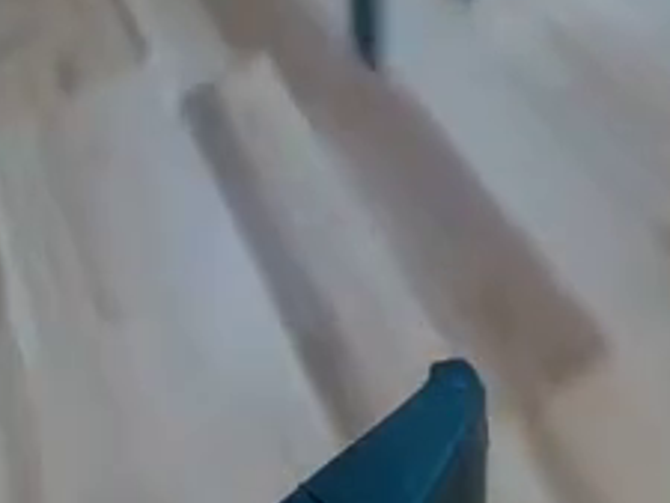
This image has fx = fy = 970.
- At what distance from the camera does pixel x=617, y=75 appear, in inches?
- Around 14.8 inches.
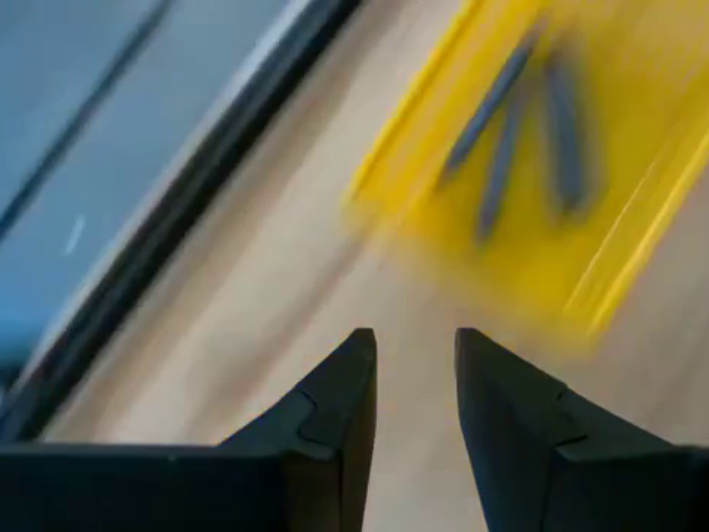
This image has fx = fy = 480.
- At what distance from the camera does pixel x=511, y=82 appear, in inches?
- Around 9.5 inches.
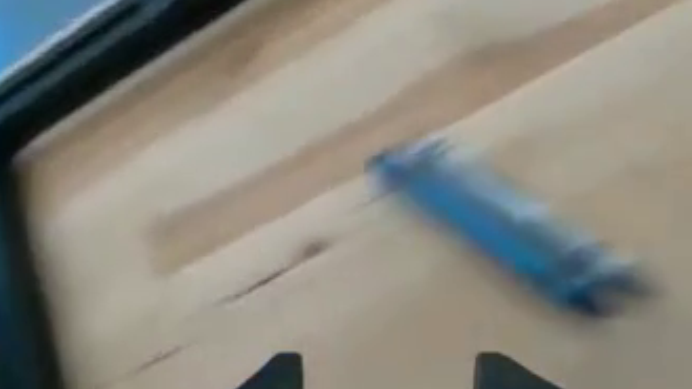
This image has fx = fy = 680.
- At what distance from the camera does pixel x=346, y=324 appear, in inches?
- Around 9.1 inches.
